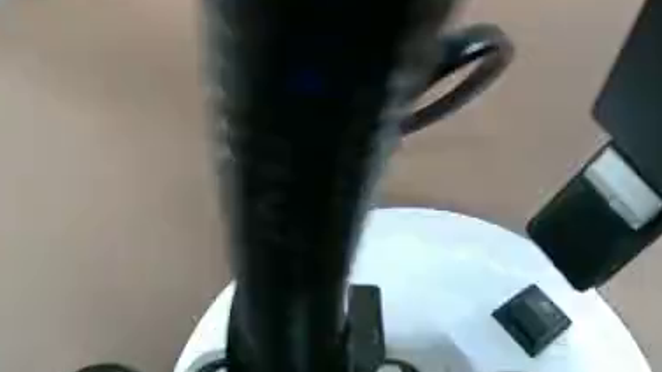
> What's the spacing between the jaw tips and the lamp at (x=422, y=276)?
0.057 meters
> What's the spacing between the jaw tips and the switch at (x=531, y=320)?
0.071 meters
